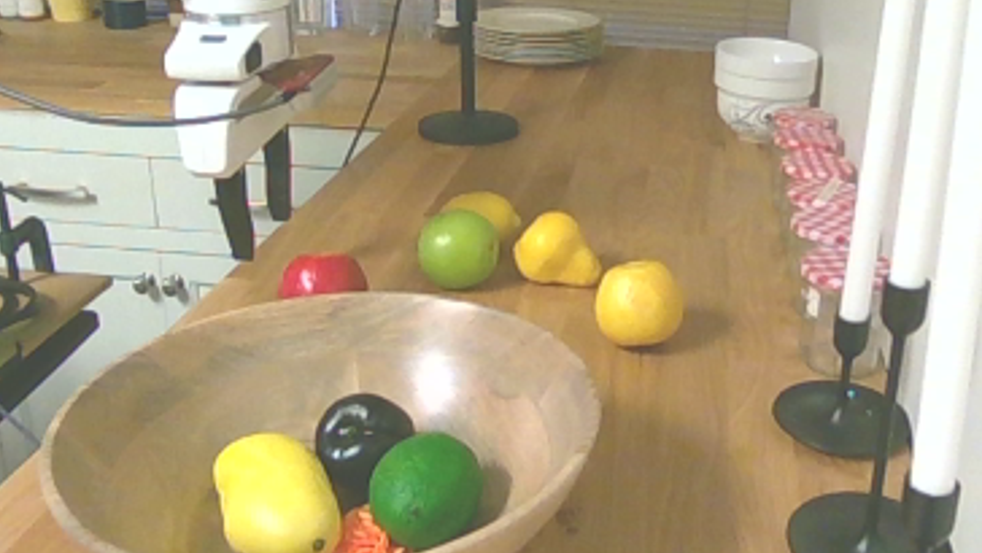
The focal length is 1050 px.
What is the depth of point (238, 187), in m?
0.903
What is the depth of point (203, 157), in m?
0.851
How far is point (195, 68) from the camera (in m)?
0.838
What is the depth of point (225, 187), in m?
0.904
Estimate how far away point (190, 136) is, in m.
0.847
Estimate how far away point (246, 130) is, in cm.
89.7
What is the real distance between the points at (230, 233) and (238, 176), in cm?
6.0
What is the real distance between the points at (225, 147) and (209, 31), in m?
0.101
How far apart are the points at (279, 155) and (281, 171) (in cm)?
1.6
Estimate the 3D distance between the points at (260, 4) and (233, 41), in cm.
4.1
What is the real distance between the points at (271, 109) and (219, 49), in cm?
10.7
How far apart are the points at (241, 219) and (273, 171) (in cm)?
9.5
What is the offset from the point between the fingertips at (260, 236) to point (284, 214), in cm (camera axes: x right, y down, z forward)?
1.1, -1.9, 3.5
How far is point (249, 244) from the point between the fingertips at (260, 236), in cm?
5.3
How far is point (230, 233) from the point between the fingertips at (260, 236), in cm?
5.8
